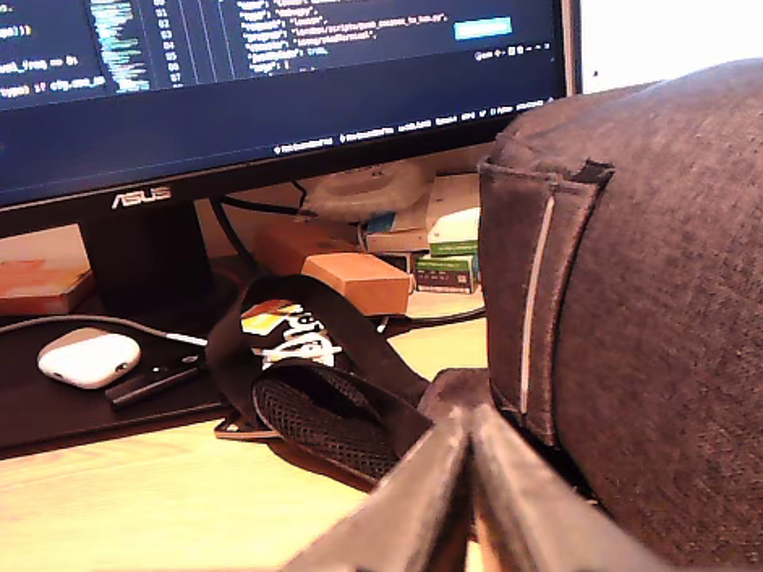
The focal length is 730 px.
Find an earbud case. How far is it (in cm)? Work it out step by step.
Location: (85, 354)
Endpoints: (38, 358), (140, 358)
Apparent size = 140 - 38 = 102 px
Physical size ≈ 7.4 cm
Depth = focal length · physical size / apparent size = 730 · 7.4 / 102 = 53.0 cm
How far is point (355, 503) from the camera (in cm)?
38.4
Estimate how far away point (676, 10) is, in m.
0.549
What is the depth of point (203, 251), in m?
0.587
